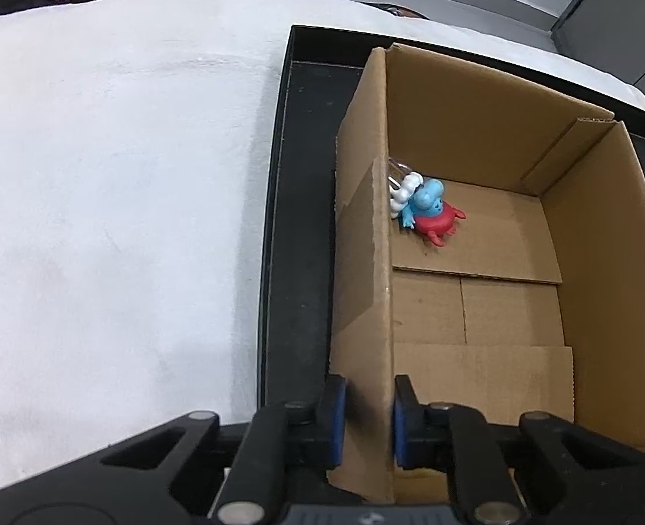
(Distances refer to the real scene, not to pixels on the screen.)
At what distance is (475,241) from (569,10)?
147.4cm

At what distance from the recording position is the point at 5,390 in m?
0.192

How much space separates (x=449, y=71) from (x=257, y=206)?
13.4 cm

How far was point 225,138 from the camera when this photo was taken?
277 millimetres

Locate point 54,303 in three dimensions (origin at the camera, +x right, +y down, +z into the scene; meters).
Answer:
(-0.155, 0.021, 0.217)

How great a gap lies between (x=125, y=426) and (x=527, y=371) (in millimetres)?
226

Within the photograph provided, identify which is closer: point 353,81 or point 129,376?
point 129,376

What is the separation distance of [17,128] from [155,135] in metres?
0.117

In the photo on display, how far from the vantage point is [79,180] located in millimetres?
249

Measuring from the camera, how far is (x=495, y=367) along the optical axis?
229 millimetres

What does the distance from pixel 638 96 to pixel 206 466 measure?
1.862 feet

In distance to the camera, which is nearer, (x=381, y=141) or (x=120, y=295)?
(x=381, y=141)

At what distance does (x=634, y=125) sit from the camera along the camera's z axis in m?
0.349

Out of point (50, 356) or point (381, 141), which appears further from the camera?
point (50, 356)

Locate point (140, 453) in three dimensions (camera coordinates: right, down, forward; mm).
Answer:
(-37, 37, 76)

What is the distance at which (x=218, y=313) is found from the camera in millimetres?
231

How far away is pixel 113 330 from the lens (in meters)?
0.218

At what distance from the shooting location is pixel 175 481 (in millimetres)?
64

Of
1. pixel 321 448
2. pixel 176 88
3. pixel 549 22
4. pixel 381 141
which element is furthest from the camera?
pixel 549 22

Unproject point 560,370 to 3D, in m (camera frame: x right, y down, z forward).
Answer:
(0.144, 0.065, 0.232)

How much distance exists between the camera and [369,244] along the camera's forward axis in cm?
16.4

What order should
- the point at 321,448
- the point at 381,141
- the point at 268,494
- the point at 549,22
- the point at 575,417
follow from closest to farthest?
the point at 268,494, the point at 321,448, the point at 381,141, the point at 575,417, the point at 549,22

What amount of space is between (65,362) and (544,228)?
0.313 meters
